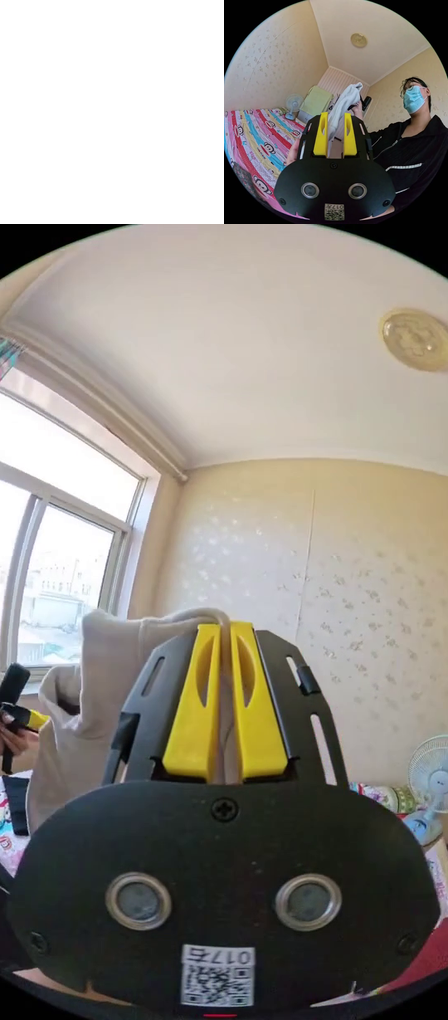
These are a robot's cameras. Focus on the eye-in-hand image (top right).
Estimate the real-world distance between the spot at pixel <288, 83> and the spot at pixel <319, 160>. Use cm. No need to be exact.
Approximately 208 cm.
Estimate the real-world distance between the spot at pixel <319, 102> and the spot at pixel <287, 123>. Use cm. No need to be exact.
Approximately 158 cm.
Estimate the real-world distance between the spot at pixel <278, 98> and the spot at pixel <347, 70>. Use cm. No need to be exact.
Approximately 294 cm.
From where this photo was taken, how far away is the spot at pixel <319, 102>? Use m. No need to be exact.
About 2.62 m from the camera.
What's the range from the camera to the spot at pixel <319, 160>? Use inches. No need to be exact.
Maybe 2 in.
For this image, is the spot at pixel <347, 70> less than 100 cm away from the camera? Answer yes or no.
No.
